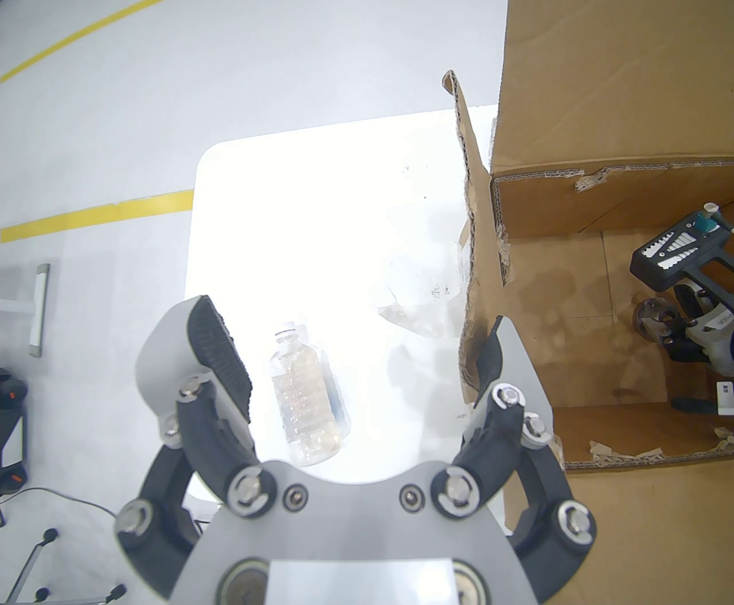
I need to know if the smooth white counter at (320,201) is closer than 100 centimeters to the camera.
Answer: Yep.
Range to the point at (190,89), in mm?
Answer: It's roughly 1287 millimeters from the lens.
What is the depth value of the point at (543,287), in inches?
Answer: Maybe 13.8 inches.
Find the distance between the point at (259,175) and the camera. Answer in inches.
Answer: Somewhere near 17.9 inches.
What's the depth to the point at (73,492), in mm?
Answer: About 1158 millimeters.
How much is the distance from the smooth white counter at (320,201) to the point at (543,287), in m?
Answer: I'd say 0.342 meters.
